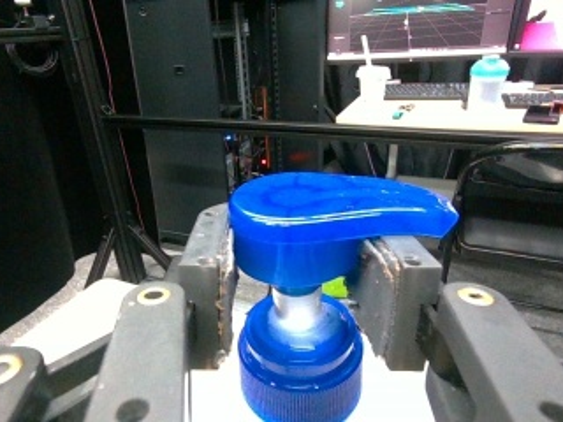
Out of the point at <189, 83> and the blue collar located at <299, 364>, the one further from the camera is the point at <189, 83>.
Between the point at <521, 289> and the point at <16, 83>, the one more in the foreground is the point at <16, 83>.
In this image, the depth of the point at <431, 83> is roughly one hundred forty-two centimetres.
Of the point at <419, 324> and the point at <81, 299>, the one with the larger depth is the point at <81, 299>.
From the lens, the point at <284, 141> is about two hundred seven centimetres away.
